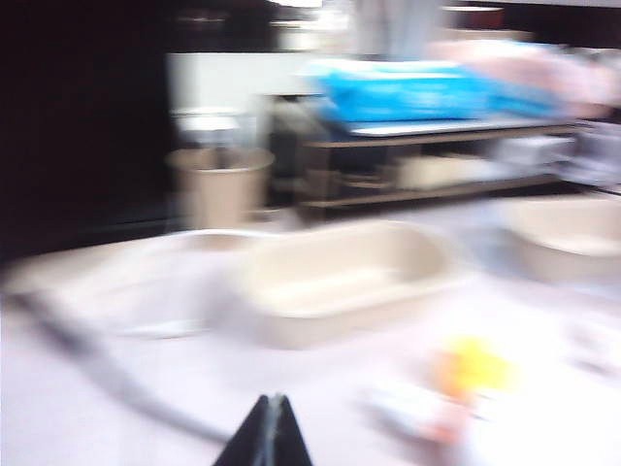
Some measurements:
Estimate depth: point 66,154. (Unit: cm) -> Close to 34.6cm.
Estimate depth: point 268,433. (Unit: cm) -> Close to 8.7cm.
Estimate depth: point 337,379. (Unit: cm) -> Close to 31.2cm.
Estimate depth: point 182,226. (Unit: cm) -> Close to 48.9cm.
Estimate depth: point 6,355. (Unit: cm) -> Close to 31.8cm.
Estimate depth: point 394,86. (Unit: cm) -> Close to 47.1cm.
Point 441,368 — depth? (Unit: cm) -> Estimated at 32.4cm.
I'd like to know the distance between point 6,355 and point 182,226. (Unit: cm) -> That's roughly 21.0cm.
